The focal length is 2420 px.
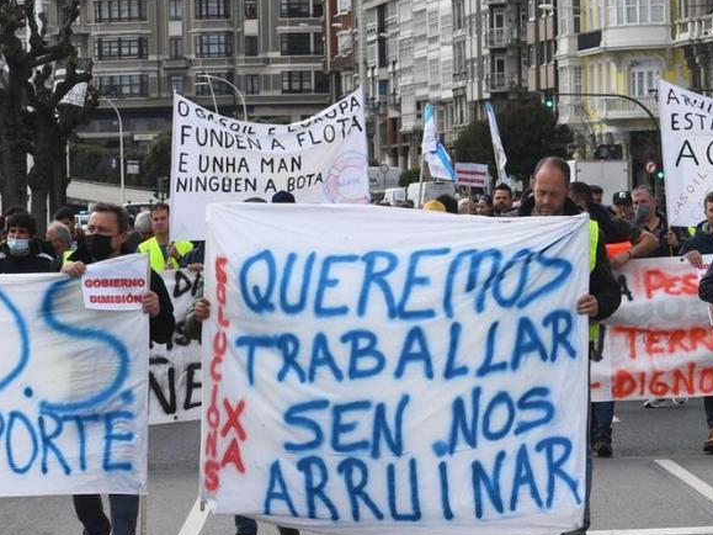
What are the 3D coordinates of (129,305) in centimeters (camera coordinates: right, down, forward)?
(-100, 17, 1073)

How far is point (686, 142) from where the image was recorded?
22109mm

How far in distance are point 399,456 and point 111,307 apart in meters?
1.50

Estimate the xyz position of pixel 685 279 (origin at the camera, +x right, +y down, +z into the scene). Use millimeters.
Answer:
(2242, 80, 16424)

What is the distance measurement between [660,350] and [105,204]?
17.7 ft

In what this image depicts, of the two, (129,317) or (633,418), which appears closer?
(129,317)

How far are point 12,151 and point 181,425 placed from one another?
31.8 meters

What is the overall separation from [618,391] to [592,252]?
5111mm

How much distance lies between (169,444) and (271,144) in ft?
25.1

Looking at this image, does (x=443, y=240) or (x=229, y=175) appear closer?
(x=443, y=240)

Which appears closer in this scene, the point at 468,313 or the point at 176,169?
the point at 468,313

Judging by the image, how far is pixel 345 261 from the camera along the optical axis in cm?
1037

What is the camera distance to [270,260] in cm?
1039

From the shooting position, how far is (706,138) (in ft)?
71.9

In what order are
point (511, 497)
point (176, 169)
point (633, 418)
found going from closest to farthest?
point (511, 497), point (633, 418), point (176, 169)

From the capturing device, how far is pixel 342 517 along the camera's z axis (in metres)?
10.2

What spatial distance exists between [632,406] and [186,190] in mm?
6286

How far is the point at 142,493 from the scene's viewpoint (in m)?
10.6

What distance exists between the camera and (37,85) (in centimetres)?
5368

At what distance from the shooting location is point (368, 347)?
10.3 m

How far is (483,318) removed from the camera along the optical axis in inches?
407

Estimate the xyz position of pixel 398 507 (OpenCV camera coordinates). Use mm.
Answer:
(176, 1004, 10142)

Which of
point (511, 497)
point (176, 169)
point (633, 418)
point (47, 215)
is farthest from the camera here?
point (47, 215)
